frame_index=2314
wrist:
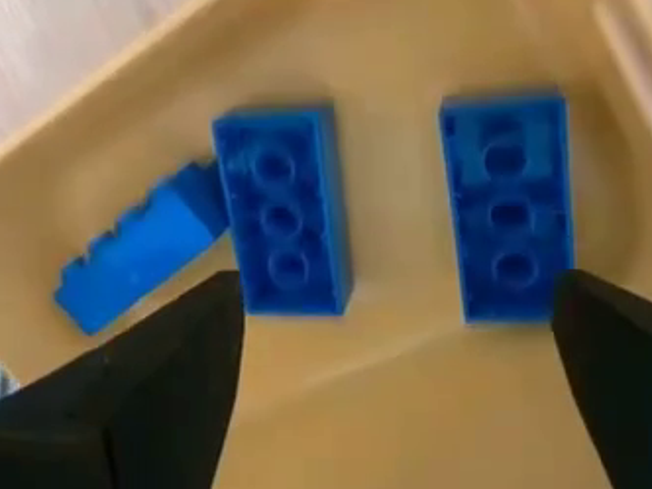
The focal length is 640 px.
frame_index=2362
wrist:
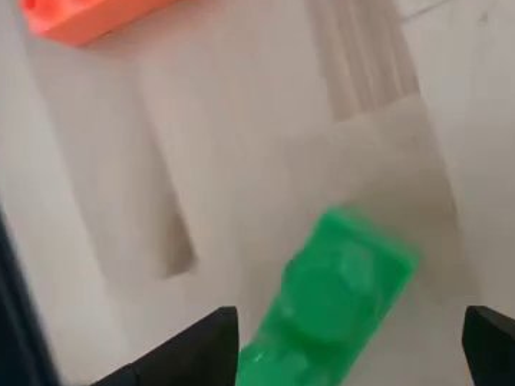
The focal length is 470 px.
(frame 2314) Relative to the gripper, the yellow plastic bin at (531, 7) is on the right.
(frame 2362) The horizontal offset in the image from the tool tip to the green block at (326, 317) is 0.005 meters left.
